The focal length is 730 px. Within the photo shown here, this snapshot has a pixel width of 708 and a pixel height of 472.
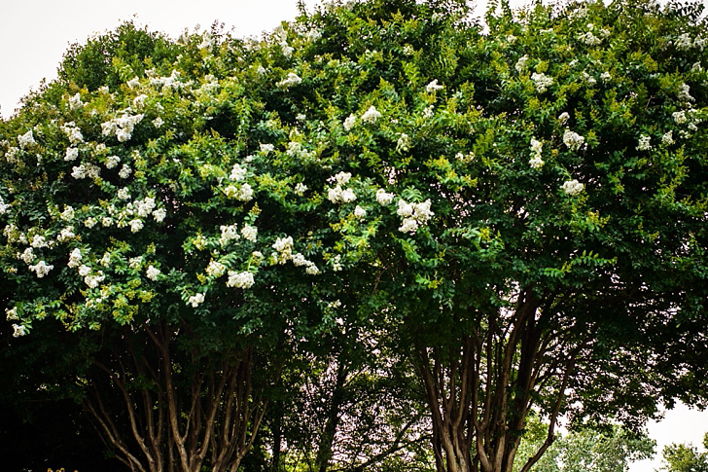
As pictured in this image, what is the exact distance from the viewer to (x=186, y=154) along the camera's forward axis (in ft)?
35.7

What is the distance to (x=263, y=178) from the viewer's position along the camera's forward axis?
33.7ft

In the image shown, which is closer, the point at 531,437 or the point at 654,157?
the point at 654,157

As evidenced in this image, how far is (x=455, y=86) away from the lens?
482 inches

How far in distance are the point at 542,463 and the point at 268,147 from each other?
1308 inches

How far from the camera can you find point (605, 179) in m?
11.2

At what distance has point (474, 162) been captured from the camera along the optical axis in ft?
35.7

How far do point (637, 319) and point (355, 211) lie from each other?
641cm

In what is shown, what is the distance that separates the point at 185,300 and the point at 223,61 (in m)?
4.65

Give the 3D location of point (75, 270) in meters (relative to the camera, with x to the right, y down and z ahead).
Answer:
(-4.05, 0.50, 10.65)

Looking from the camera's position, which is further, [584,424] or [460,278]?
[584,424]

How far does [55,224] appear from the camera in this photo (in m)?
10.6

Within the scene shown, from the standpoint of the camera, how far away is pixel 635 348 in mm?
15407

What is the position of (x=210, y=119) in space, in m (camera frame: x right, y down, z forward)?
(-2.24, -1.82, 11.55)

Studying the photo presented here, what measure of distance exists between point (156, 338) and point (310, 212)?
13.0ft

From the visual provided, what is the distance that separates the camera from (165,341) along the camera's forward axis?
12868 mm

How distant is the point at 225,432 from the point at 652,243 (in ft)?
27.1

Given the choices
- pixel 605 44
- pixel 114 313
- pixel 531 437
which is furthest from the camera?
pixel 531 437

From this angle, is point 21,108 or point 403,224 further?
point 21,108

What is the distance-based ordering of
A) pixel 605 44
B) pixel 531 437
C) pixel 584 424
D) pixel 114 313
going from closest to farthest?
pixel 114 313
pixel 605 44
pixel 584 424
pixel 531 437

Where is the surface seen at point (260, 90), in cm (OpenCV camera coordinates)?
(-151, -235, 1192)

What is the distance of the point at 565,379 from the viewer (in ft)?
50.0

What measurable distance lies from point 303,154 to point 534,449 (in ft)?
98.3
